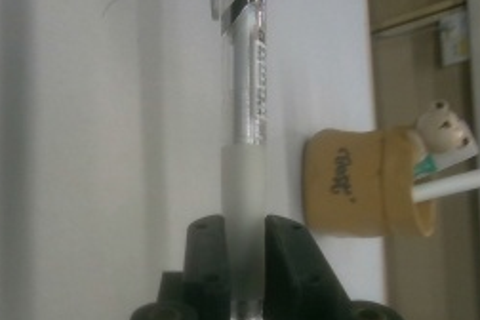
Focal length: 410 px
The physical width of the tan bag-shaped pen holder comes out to 7.1 centimetres.
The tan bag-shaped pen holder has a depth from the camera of 27.7 centimetres.
